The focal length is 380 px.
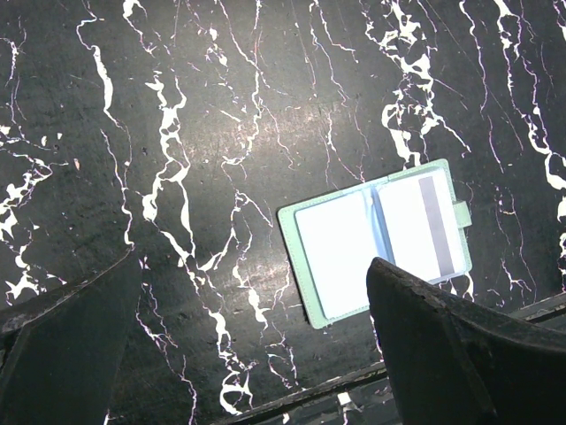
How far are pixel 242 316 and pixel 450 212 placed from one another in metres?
0.195

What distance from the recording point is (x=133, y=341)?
29.2 cm

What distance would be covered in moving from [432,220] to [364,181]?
6.6 centimetres

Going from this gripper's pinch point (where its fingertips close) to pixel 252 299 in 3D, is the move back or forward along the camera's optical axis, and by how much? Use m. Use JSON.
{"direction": "forward", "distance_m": 0.165}

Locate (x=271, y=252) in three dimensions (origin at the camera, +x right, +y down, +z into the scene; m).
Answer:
(-0.010, 0.033, 0.316)

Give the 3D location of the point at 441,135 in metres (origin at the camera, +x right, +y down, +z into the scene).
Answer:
(0.140, -0.068, 0.350)

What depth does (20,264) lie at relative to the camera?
0.892ft

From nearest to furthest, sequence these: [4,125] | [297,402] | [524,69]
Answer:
[4,125] < [297,402] < [524,69]

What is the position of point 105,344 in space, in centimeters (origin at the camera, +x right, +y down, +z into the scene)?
(-5.4, 4.0, 11.3)

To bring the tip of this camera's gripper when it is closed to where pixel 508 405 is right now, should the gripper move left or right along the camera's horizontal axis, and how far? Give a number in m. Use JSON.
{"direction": "right", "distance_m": 0.052}

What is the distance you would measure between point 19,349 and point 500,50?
421 mm

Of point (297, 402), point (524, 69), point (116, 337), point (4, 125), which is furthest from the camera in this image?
point (524, 69)

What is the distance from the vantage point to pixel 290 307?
32.1 cm

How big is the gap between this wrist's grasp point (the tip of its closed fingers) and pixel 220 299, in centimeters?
17.1

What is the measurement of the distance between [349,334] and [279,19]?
0.890 feet

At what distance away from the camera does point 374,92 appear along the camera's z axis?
334mm

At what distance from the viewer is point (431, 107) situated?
1.138 feet

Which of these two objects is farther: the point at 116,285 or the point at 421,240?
the point at 421,240

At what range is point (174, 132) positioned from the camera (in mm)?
296

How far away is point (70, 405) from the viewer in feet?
0.297

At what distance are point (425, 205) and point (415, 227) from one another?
0.021m

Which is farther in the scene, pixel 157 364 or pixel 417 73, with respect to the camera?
pixel 417 73

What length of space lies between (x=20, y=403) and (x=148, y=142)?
0.805 ft

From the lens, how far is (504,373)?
2.72 inches

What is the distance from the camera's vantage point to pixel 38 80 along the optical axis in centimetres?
27.2

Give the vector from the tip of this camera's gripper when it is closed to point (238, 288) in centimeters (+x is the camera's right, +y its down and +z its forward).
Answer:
(-2.4, 4.3, 16.2)
